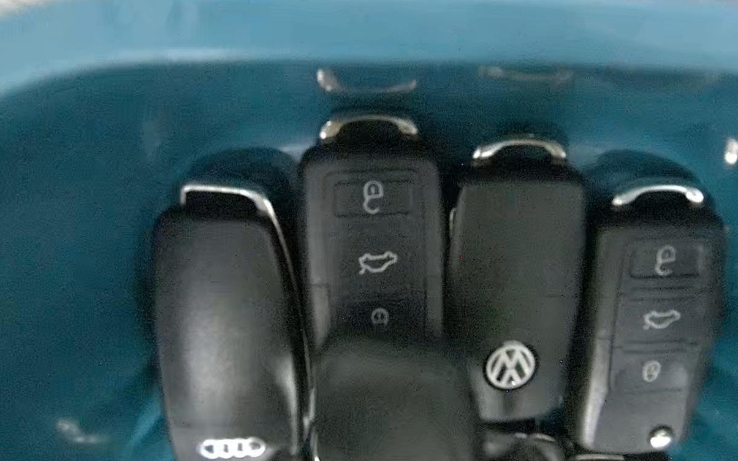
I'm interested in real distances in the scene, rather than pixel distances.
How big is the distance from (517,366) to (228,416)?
6.6 centimetres

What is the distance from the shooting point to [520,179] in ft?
0.27

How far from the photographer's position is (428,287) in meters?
0.09

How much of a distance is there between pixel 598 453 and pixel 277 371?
8.2cm

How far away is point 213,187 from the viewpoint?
88 mm

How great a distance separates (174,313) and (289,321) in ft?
0.07

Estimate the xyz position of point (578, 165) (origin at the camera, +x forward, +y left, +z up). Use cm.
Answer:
(9.1, -4.8, 1.4)

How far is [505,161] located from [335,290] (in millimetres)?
44

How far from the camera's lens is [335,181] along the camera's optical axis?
0.271ft

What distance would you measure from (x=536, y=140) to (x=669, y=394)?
0.07 meters

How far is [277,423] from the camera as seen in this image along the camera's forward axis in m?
0.09

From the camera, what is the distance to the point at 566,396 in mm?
97

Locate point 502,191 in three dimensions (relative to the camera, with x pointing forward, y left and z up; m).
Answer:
(0.083, -0.028, 0.007)

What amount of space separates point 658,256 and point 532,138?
0.04m

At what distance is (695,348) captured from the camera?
0.295 ft

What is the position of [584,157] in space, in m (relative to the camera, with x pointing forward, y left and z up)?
(0.090, -0.049, 0.015)

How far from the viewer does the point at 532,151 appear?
0.09 metres

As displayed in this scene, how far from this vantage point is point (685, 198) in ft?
0.28
